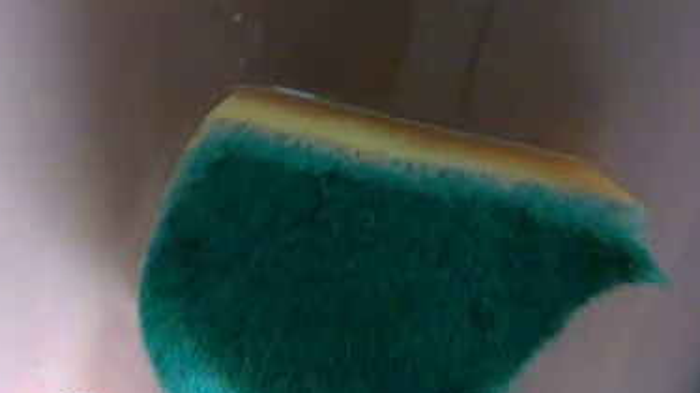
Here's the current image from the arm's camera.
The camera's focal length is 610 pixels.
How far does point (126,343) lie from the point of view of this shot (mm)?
119 millimetres

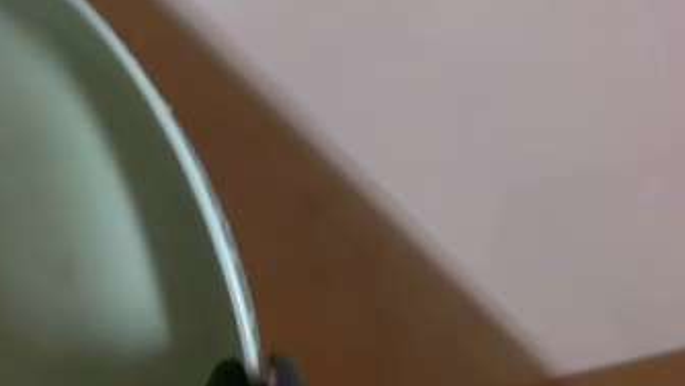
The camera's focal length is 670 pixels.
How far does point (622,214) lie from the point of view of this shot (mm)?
739 millimetres

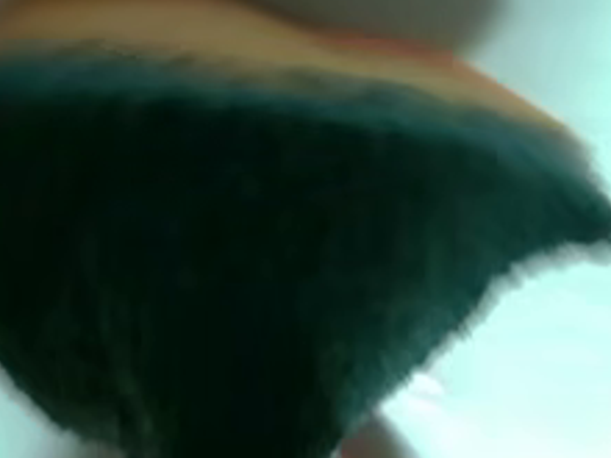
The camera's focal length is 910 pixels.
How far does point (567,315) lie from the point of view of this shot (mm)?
124 millimetres

